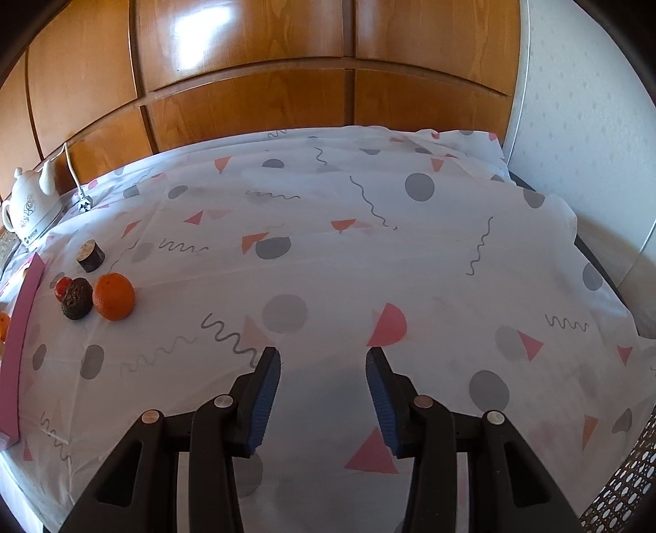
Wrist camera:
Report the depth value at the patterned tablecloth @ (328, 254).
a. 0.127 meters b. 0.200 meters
b
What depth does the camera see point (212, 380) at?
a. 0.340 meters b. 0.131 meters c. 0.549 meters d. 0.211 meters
b
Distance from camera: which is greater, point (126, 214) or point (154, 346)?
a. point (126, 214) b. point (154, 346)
a
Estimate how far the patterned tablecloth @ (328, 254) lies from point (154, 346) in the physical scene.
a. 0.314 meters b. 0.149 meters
b
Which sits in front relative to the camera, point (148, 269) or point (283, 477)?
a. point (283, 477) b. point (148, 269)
a
